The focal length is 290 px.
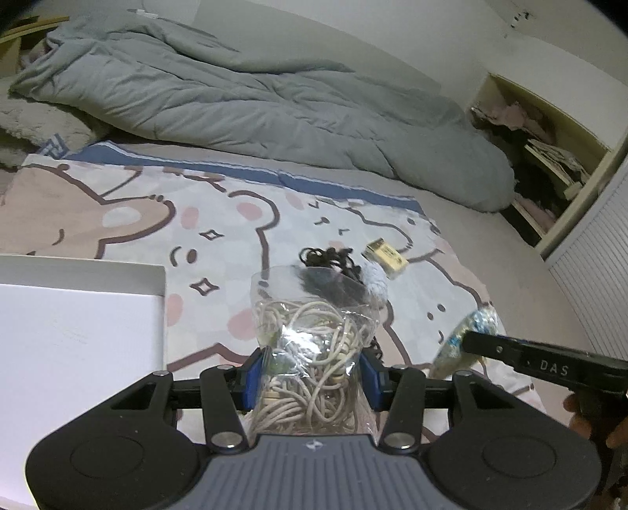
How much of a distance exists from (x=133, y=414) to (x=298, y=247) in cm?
41.9

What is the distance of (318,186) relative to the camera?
2.079 ft

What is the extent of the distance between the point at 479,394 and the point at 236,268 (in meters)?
0.353

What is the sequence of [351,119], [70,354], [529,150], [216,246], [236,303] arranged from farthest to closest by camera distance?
[529,150], [351,119], [216,246], [236,303], [70,354]

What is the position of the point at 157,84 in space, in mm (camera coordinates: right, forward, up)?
(-357, 480, 461)

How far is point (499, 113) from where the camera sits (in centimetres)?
105.1

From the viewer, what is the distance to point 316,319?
14.1 cm

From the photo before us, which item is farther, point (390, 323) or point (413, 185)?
point (413, 185)

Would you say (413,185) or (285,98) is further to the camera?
(413,185)

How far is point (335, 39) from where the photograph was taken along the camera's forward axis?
843 millimetres

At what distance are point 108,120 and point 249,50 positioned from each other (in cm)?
63.9

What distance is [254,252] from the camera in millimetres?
421

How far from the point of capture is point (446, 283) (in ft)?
1.819

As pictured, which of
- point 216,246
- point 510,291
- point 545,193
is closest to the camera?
point 216,246

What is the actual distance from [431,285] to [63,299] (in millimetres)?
591

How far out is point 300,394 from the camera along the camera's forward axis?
0.410 feet

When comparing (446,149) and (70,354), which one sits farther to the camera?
(446,149)

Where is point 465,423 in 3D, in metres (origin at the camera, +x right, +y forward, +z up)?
(0.038, 0.061, -0.034)

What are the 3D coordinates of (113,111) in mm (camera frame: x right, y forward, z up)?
(-429, 432, 375)

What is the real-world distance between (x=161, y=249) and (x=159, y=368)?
0.177 metres

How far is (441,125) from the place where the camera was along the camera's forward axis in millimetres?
1020

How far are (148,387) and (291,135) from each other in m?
0.720

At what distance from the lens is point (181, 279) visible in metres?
0.346
